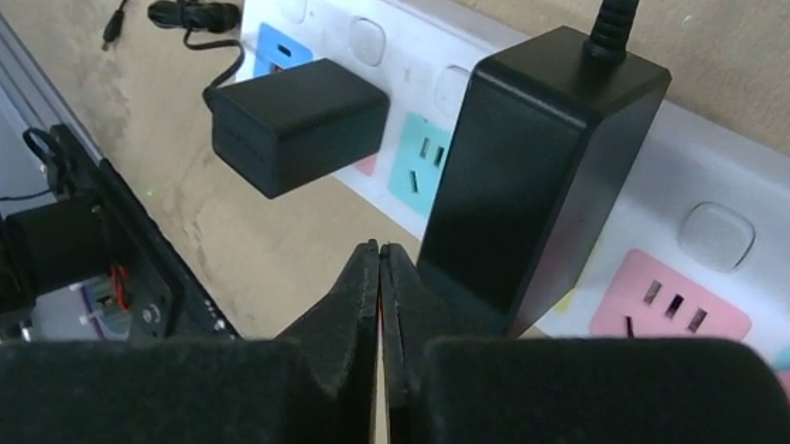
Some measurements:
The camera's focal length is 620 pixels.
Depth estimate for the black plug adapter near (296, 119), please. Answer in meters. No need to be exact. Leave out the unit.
0.18
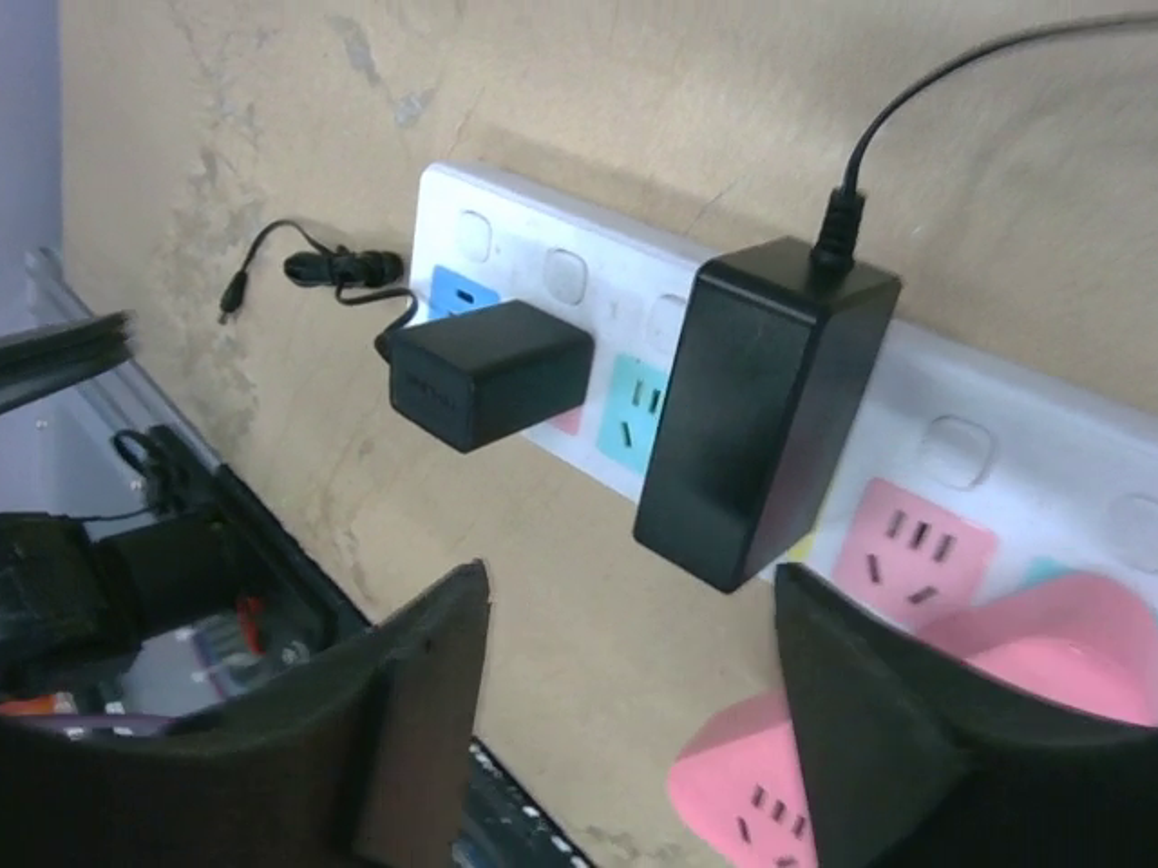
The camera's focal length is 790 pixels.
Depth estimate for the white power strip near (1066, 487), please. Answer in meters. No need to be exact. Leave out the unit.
0.17
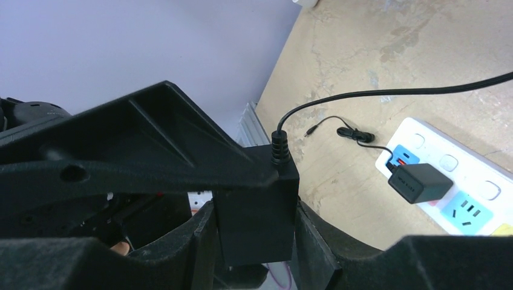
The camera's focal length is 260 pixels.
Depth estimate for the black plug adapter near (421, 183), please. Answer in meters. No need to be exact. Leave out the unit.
0.25
